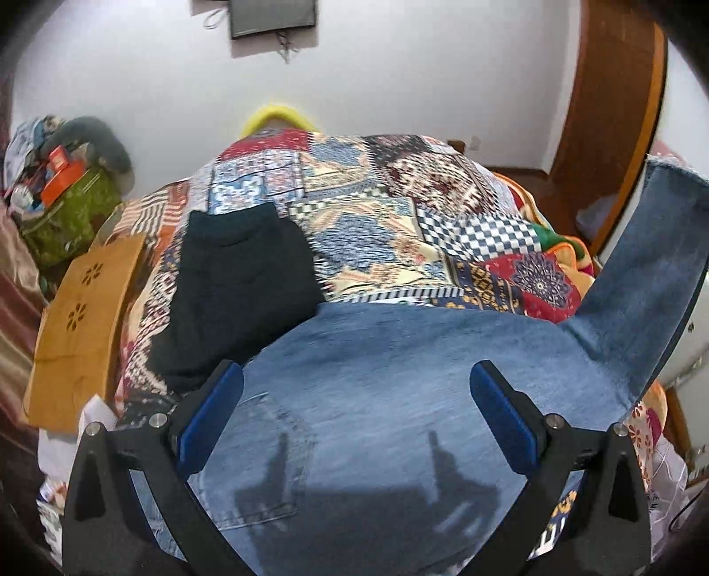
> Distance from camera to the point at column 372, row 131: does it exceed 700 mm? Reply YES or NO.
YES
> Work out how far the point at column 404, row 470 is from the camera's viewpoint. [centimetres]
Around 15.2 cm.
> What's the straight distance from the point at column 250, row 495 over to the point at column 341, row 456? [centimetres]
That's roughly 8.1 cm.
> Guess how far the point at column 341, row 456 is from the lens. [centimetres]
Its depth is about 16.5 cm.
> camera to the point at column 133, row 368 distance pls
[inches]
The depth is 10.5 in.
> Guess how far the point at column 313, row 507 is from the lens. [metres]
0.136 m, roughly.
